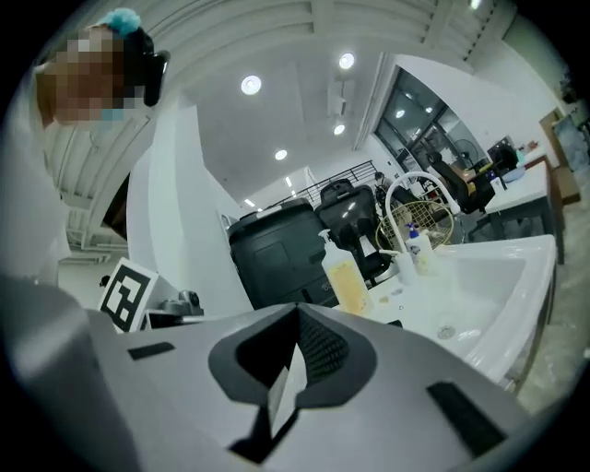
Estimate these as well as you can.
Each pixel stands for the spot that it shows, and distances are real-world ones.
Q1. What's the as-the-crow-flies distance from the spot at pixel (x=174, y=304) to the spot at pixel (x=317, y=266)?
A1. 64.8 centimetres

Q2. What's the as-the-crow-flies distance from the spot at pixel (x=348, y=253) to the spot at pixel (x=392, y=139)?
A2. 709.9 centimetres

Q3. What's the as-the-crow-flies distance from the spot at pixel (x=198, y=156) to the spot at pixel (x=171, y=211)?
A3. 50.1 centimetres

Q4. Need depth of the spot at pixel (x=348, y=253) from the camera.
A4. 41.0 centimetres

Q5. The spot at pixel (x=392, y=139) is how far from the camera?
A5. 459.6 centimetres

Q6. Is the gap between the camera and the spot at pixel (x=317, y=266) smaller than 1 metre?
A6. yes

